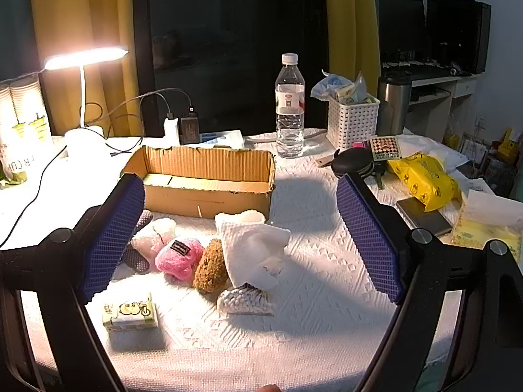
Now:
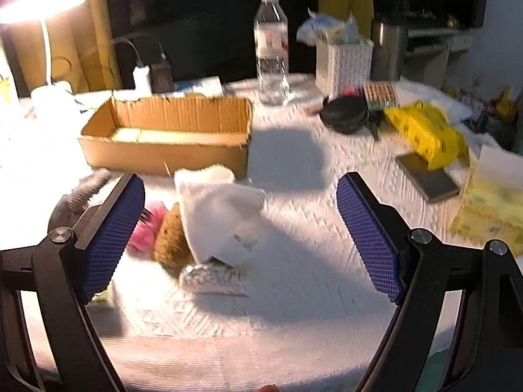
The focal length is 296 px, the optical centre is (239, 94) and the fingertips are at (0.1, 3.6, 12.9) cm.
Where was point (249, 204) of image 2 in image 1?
[277, 241]
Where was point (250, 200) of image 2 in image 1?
[278, 238]
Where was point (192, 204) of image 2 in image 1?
[232, 241]
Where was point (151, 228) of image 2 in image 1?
[190, 261]
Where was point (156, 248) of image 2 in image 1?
[195, 277]
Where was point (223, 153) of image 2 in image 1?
[250, 200]
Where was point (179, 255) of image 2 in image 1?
[217, 282]
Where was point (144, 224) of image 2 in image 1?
[183, 256]
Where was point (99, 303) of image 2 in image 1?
[146, 322]
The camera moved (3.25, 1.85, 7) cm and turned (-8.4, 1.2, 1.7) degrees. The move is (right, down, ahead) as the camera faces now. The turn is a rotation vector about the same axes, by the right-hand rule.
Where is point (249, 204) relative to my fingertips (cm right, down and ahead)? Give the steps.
Same point in image 1: (277, 241)
Lens distortion: too large to triangulate
Depth by eye ~ 26.6 cm
Right of the camera ~ 0.9 cm
Down from the camera ~ 10.4 cm
From the fingertips = (right, down, depth) - fingertips = (0.9, 10.4, 26.6) - (0.1, 3.6, 12.9) = (0.8, 6.8, 13.7) cm
Between the fingers? no
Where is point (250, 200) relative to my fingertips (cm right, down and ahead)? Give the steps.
Same point in image 1: (278, 238)
Lens distortion: too large to triangulate
Depth by eye ~ 26.5 cm
Right of the camera ~ 1.0 cm
Down from the camera ~ 9.9 cm
From the fingertips = (right, down, depth) - fingertips = (1.0, 9.9, 26.5) - (0.1, 3.6, 12.9) = (0.9, 6.3, 13.6) cm
Between the fingers? no
